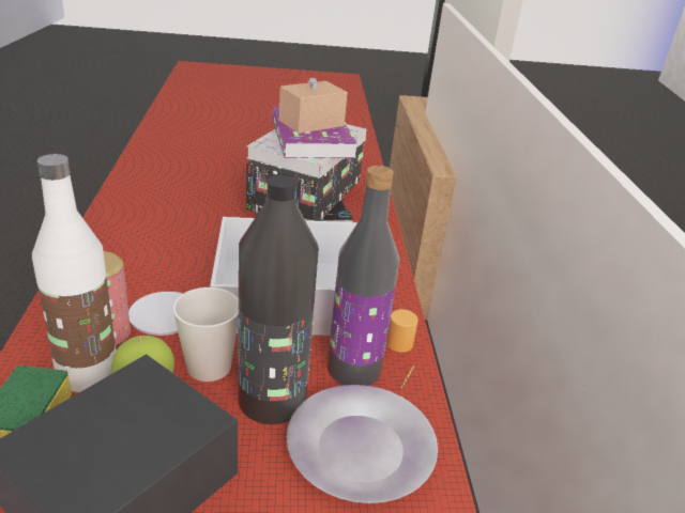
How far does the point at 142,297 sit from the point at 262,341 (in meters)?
0.337

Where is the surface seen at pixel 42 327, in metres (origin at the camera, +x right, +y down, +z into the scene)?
(-0.426, 0.101, 0.895)

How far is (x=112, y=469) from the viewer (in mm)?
601

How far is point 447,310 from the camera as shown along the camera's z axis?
180.0cm

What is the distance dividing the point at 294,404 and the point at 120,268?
0.291 metres

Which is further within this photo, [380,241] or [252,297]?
[380,241]

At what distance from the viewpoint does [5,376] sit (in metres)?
0.809

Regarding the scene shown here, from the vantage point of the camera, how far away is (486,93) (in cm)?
153.8

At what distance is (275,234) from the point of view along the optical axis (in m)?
0.655

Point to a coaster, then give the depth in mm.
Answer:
(155,313), 938 mm

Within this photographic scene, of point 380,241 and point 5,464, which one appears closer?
point 5,464

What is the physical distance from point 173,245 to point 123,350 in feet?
1.188

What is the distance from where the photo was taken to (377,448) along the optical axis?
758 millimetres

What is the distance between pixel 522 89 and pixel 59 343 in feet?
3.279

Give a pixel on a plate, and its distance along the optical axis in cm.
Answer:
(362, 444), 76.2 cm

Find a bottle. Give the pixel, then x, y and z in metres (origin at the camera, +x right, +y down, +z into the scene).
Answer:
(364, 289), at (0.027, 0.040, 0.764)

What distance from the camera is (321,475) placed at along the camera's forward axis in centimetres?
70.8

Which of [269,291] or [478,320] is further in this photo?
[478,320]

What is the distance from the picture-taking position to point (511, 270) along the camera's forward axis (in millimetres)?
1317

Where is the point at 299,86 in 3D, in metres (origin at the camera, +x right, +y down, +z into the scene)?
(-0.081, -0.320, 1.182)
